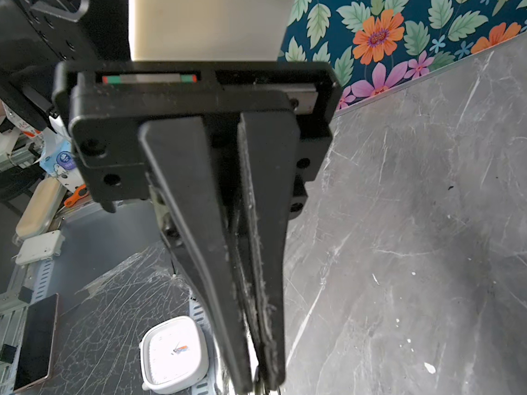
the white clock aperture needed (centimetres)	10.1
